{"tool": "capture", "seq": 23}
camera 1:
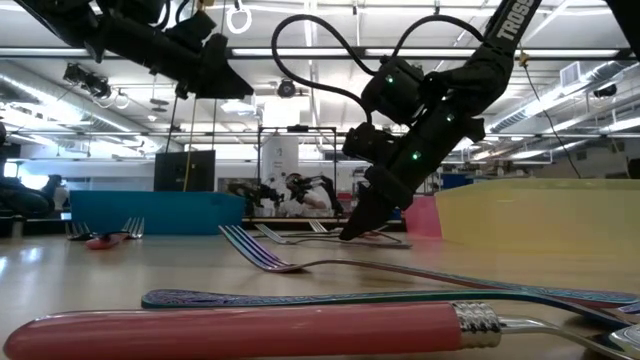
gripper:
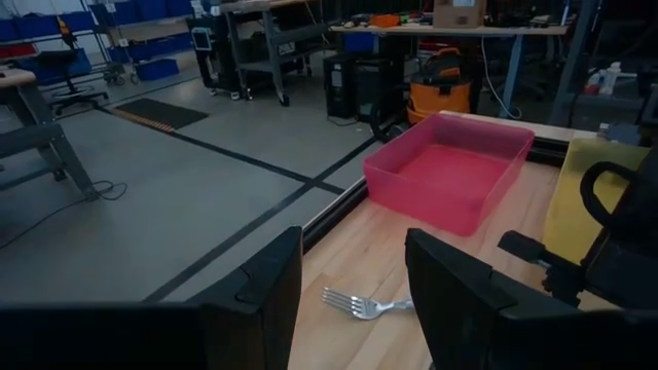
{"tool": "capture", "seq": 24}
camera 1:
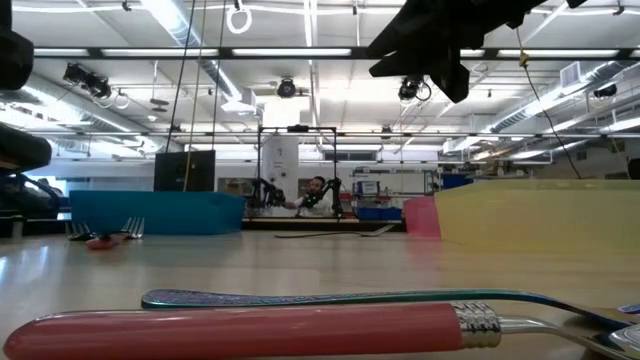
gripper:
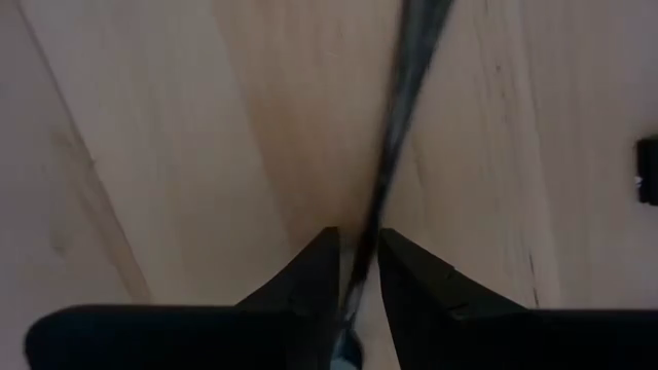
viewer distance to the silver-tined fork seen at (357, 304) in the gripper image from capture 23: 0.37 m
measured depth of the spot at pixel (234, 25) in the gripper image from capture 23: 3.47 m
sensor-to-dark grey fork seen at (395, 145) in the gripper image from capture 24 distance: 0.11 m
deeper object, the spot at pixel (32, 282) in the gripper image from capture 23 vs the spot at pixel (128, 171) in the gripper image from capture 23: The spot at pixel (128, 171) in the gripper image from capture 23
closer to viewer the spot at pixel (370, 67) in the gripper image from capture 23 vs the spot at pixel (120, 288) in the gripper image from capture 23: The spot at pixel (120, 288) in the gripper image from capture 23
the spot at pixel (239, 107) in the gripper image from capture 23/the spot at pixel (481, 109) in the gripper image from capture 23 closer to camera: The spot at pixel (481, 109) in the gripper image from capture 23
